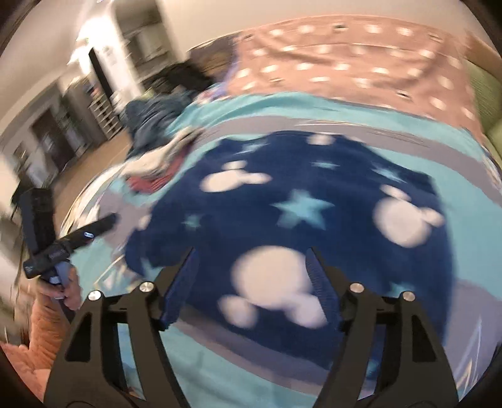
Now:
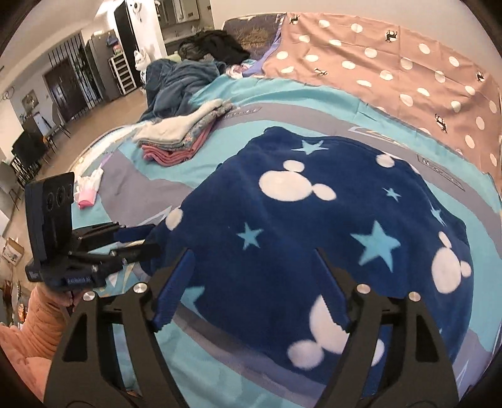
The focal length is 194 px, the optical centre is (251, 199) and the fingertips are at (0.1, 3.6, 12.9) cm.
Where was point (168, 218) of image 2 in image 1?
[140, 223]
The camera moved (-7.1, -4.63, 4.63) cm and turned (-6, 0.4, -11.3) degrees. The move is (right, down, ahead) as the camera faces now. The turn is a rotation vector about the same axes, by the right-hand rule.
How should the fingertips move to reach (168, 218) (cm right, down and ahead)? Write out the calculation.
In image 1: (140, 223)
Lens distortion: noticeable, but triangulation still works here
Without the rotation = (140, 223) rotated by (6, -0.4, 11.3) degrees = (138, 180)
Disparity in y = 180 - 218 = -38 px
Pixels from centre = 180 - 199 = -19 px
Depth = (focal length · move down - pixels from centre · move ahead) / disparity = (194 · (-4.63) - (-19) · 4.63) / (-38) = (-898.22 - (-87.97)) / (-38) = -810.25 / (-38) = 21.3 cm
Right of the camera ≈ -9.7 cm
Down from the camera ≈ 2.3 cm
Offset = (right, down, depth) - fingertips = (-9.7, 2.3, 21.3) - (0.1, 3.6, 12.9) = (-9.8, -1.3, 8.4) cm
Between the fingers? no
